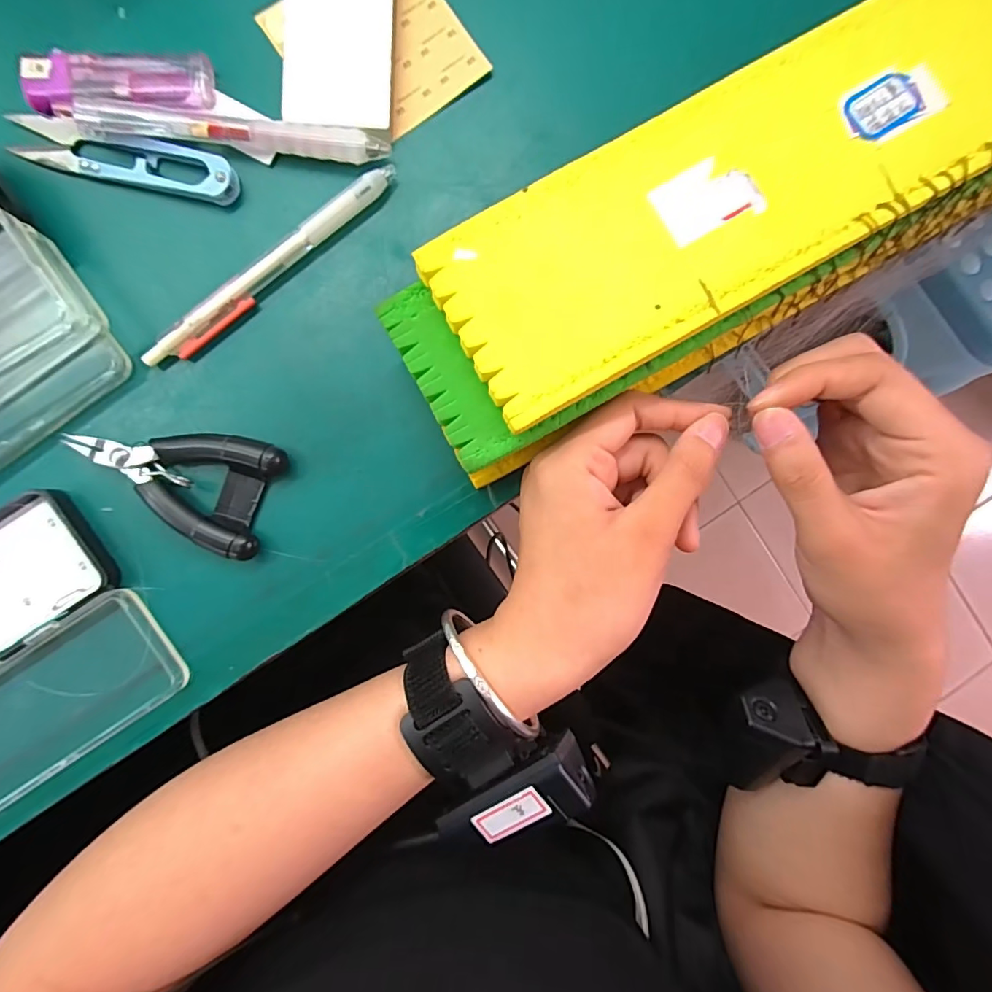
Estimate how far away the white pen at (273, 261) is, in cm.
22.6
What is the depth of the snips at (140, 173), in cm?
22.4
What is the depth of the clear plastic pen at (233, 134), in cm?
22.1
